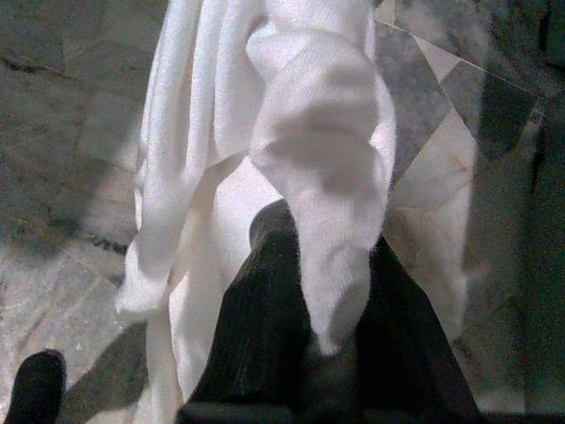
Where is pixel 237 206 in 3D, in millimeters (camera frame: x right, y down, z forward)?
(-14, -1, 108)

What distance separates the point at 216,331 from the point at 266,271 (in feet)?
0.043

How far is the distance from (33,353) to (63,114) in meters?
0.442

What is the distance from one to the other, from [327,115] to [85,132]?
76.2 cm

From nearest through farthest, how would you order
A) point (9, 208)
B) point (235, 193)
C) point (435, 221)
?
point (235, 193) < point (9, 208) < point (435, 221)

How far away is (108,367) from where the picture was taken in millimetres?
587

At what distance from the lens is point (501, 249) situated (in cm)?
77.7

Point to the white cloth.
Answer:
(300, 150)

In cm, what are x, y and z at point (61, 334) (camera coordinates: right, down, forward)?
(-37.3, 21.0, 59.2)

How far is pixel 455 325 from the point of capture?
0.711m

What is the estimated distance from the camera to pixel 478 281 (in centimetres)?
74.6

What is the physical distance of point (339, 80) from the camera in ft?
0.204

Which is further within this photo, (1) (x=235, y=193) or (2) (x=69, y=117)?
(2) (x=69, y=117)

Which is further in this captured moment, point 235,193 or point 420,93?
point 420,93

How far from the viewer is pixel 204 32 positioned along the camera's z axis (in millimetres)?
88

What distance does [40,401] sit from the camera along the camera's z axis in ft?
1.778

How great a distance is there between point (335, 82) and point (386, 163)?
17 millimetres

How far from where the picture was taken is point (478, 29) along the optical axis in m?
0.910
